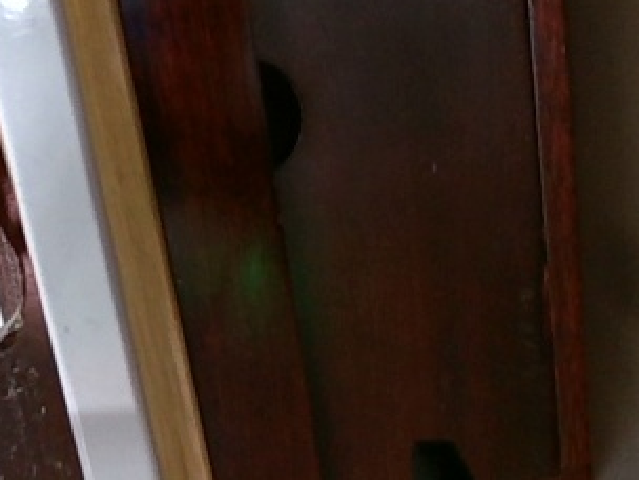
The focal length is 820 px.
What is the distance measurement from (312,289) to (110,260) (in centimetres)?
15.6

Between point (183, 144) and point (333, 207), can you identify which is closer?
point (183, 144)

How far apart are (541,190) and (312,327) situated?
95mm

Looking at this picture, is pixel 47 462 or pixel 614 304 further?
pixel 614 304

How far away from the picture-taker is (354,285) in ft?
0.99

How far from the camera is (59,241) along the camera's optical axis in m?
0.14

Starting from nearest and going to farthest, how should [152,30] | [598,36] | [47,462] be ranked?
[152,30], [47,462], [598,36]

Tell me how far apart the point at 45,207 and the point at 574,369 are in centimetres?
24.0

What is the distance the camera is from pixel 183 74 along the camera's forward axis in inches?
6.63

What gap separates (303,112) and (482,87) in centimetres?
6.2

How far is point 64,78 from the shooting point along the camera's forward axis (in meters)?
0.13

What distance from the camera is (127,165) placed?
0.15 meters

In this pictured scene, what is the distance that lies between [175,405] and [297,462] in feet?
0.16

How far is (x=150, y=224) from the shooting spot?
0.16m

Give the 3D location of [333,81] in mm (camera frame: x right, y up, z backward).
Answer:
(4, 54, -274)

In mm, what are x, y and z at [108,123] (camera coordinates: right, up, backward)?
(-39, 22, -147)

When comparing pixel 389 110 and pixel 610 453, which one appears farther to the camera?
pixel 610 453

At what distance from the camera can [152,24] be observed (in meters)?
0.16

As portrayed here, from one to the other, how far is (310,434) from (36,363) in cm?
6.8

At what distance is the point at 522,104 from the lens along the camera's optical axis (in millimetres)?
287

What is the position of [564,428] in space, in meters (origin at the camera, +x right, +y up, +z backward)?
(0.093, -0.071, -0.334)

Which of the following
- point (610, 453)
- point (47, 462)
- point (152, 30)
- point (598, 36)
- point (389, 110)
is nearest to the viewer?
point (152, 30)

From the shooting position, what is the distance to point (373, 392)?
0.32 m
